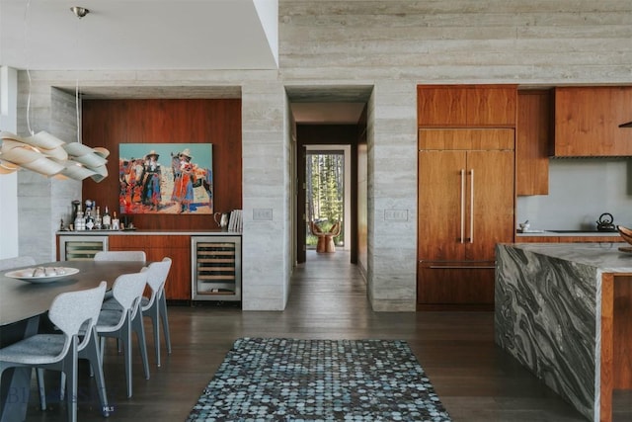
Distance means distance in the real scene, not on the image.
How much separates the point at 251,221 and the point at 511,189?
3.15m

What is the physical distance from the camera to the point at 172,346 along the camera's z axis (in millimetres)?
3738

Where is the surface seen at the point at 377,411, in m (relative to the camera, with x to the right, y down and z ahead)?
(0.39, 1.27, 2.57)

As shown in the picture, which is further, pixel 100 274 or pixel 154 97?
pixel 154 97

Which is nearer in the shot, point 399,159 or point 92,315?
point 92,315

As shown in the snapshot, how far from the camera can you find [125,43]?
4027mm

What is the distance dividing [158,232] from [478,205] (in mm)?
3957

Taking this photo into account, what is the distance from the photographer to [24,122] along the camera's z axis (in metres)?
4.97

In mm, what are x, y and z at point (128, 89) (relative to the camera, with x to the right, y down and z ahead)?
(-2345, -1522, 5078)

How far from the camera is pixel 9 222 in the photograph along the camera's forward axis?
16.1ft

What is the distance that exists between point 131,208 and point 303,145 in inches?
162

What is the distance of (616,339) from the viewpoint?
108 inches

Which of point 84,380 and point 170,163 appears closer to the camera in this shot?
point 84,380

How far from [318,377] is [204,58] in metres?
3.51

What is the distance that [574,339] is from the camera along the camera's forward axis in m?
2.56

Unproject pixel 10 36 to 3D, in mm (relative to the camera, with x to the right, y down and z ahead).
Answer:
(-2902, -1659, 3848)

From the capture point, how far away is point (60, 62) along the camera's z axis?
4648 mm

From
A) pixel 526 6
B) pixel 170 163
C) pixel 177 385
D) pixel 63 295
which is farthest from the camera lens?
pixel 170 163

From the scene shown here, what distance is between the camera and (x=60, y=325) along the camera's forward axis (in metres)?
2.13

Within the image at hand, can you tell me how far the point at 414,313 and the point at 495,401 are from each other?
2.11 metres

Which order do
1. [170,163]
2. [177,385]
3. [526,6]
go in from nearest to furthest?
[177,385] < [526,6] < [170,163]

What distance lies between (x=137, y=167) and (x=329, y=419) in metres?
4.49

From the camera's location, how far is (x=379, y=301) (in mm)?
4895
